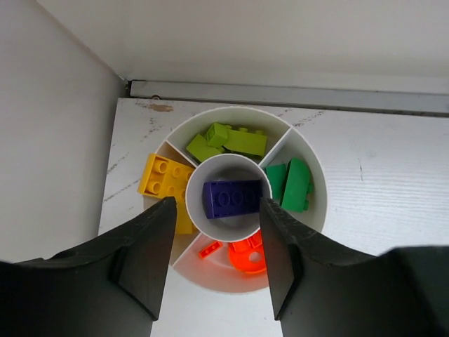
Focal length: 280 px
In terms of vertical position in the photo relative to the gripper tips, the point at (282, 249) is further down.
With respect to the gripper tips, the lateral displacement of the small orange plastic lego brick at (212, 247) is 0.7 centimeters left.
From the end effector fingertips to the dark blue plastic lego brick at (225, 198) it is 4.2 centimeters.
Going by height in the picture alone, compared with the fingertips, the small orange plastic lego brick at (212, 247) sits lower.
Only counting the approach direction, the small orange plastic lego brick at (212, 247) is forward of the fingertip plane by 3.2 centimeters.
